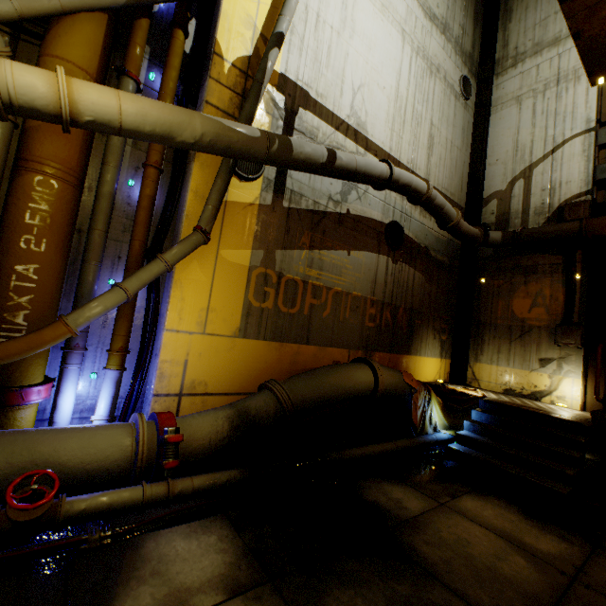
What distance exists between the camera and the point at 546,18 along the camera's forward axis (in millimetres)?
10047

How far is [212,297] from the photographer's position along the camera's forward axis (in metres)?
5.45

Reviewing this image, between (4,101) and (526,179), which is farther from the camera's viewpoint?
(526,179)

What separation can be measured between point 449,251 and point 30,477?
11230mm

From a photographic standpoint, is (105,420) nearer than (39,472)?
No

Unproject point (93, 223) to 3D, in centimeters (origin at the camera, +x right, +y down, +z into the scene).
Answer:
(-307, -116, 443)

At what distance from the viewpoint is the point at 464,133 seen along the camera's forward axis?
429 inches

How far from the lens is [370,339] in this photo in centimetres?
801

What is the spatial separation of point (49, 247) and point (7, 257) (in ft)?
1.41

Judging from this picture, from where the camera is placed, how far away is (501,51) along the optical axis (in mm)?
11086

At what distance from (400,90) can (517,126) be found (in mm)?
4755

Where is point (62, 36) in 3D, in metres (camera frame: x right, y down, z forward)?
(-3.13, -3.48, 3.96)

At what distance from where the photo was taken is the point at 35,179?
12.5 ft

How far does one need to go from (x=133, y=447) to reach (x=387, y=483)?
385 centimetres

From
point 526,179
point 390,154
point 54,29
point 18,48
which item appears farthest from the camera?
point 526,179

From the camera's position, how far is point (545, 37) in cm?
998

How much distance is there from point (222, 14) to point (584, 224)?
31.2ft

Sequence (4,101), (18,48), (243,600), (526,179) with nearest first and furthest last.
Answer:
(243,600), (4,101), (18,48), (526,179)

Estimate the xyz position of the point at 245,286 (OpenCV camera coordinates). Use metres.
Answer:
(-1.10, -0.32, 5.83)

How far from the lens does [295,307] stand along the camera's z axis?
6547mm

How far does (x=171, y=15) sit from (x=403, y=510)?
890cm

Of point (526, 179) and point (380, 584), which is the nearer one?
point (380, 584)

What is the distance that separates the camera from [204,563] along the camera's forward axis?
111 inches
